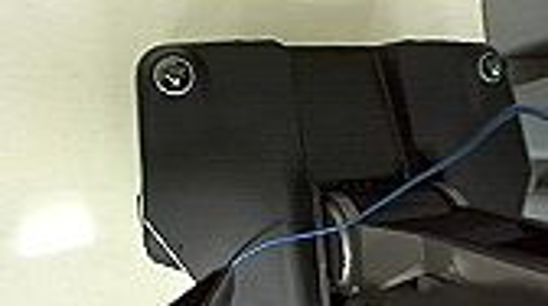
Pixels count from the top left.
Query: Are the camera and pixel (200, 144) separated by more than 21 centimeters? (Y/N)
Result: Y.
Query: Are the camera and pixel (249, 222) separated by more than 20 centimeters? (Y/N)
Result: Y.
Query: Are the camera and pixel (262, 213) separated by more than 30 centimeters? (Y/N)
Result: Y.
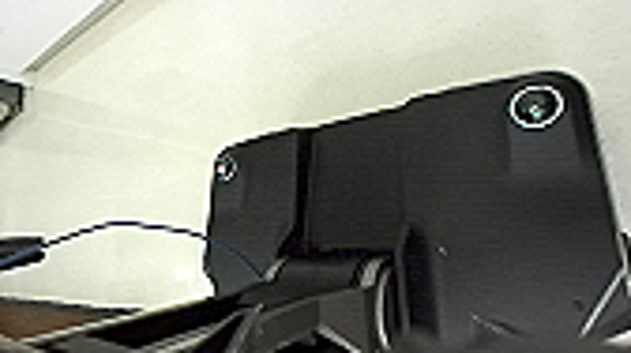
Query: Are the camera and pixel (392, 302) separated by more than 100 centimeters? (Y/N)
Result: N.
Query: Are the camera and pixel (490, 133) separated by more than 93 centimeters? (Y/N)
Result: N.
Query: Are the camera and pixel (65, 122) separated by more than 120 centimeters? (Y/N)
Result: Y.
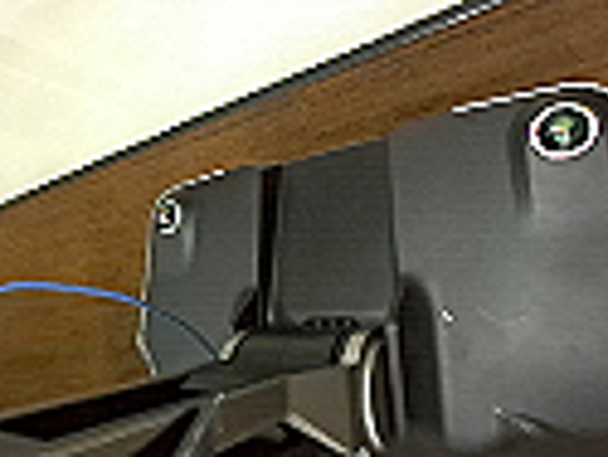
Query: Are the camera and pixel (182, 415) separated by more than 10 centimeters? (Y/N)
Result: Y.
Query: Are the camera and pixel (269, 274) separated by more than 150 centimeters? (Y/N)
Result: N.
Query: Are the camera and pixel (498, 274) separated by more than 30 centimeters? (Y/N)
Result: Y.
